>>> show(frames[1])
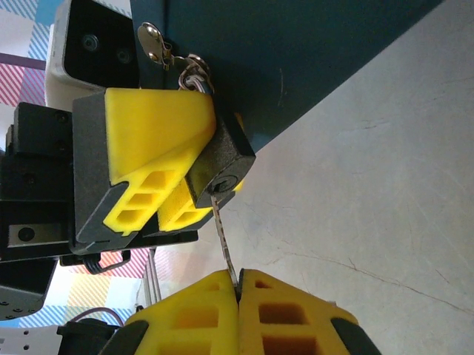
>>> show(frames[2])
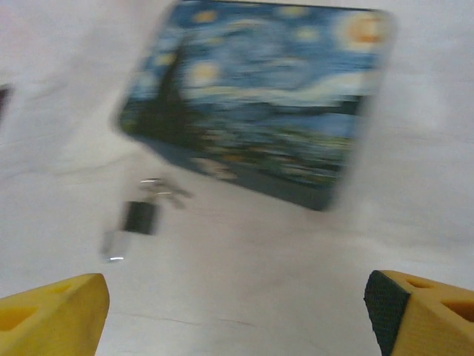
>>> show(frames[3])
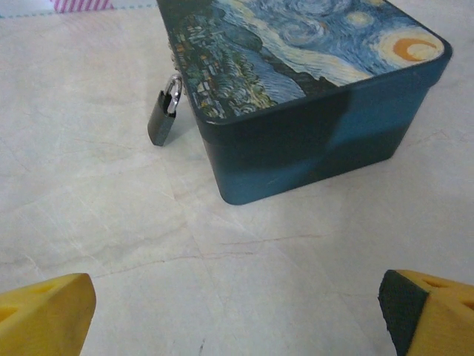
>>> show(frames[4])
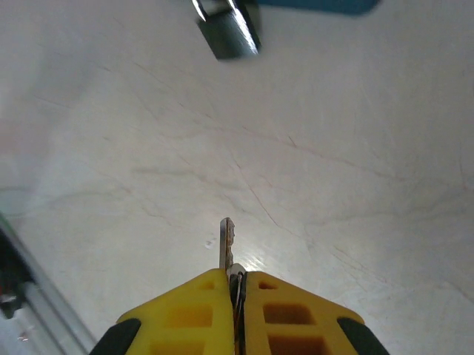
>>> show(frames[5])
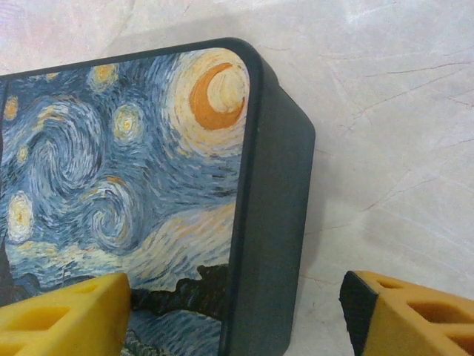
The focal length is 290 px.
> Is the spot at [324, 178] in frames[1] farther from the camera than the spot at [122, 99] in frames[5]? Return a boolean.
True
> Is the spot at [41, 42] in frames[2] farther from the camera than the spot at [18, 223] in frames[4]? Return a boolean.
True
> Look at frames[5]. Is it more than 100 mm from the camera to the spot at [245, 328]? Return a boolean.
False
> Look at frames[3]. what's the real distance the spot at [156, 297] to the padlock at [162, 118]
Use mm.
117 mm
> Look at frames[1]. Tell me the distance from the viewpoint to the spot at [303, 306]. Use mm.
68 mm
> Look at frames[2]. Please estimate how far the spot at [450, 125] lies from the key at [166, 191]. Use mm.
243 mm
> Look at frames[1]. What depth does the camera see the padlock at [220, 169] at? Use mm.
92 mm
